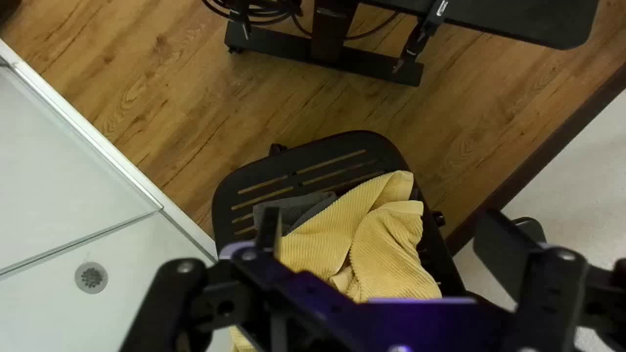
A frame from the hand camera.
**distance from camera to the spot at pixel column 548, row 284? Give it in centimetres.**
about 9.4 cm

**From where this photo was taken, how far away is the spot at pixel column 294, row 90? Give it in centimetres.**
about 131.4 cm

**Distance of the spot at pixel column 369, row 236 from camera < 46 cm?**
no

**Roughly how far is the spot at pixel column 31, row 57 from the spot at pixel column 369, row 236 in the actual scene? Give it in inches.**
about 56.7 in

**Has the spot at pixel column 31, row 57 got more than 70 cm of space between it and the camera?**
yes

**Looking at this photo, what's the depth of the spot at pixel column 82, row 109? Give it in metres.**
about 1.338 m

